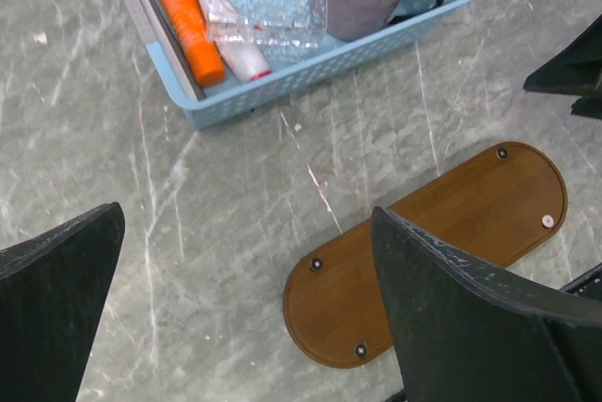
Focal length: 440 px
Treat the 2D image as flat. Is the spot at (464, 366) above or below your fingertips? Below.
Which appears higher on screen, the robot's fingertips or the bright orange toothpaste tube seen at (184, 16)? The bright orange toothpaste tube seen at (184, 16).
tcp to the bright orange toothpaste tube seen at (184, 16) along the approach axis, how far Roughly 283 millimetres.
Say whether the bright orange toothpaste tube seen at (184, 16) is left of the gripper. yes
